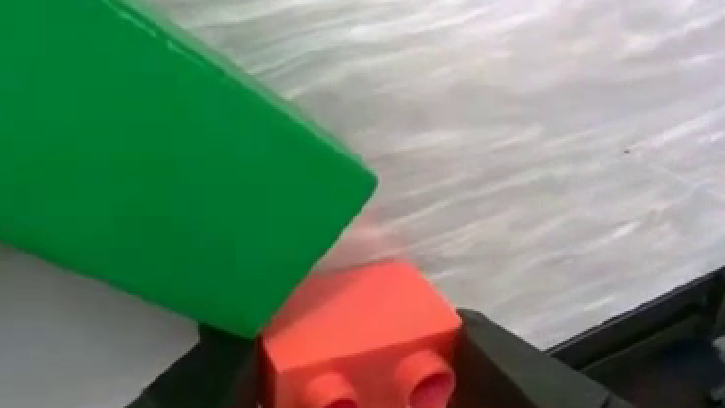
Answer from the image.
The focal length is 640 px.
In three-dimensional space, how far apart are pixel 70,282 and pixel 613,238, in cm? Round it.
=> Best guess: 11 cm.
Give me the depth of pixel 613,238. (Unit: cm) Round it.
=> The camera is 14 cm from pixel 613,238.
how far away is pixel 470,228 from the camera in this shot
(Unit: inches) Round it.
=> Pixel 470,228 sits about 5 in away.
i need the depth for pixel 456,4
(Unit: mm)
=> Depth: 97 mm.
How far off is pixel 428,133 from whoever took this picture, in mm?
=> Somewhere near 107 mm.
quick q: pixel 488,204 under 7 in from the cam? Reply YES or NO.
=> YES
